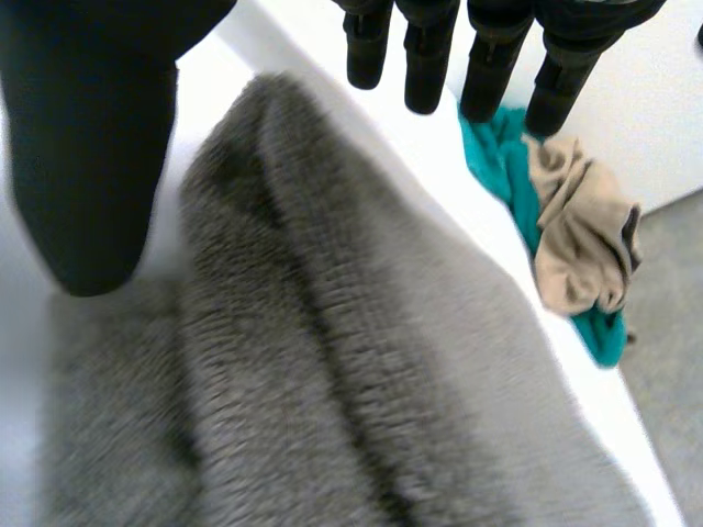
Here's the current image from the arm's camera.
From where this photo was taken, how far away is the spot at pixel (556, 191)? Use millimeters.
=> About 521 millimeters
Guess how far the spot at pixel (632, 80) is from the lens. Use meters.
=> About 0.632 meters
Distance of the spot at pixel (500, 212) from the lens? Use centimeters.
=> About 51.7 centimeters
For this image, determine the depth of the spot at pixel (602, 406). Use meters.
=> About 0.470 meters
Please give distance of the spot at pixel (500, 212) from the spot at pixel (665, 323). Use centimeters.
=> About 37.8 centimeters
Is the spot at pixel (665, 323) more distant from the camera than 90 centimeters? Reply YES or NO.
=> NO
